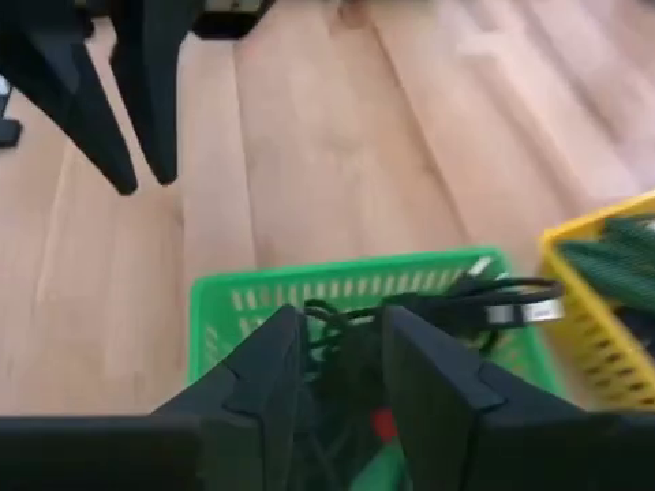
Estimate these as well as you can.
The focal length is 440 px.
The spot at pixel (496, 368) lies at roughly 0.074 m from the camera.
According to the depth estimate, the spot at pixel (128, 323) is 0.254 m from the camera.
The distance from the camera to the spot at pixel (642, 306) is 0.209 m.
